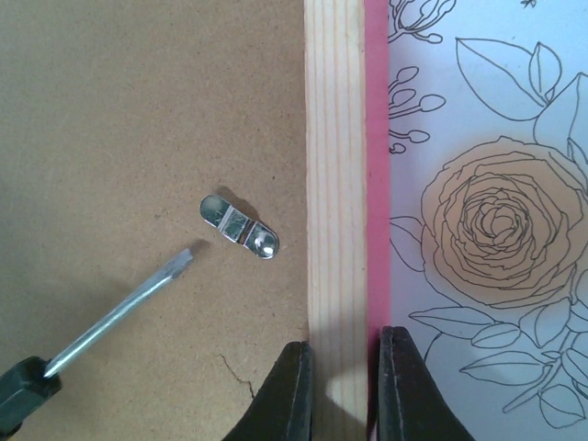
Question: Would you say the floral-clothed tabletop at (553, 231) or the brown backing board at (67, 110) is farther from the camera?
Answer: The brown backing board is further away.

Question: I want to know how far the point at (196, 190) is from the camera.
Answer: 11.0 cm.

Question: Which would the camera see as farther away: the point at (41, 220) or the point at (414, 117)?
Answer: The farther one is the point at (41, 220).

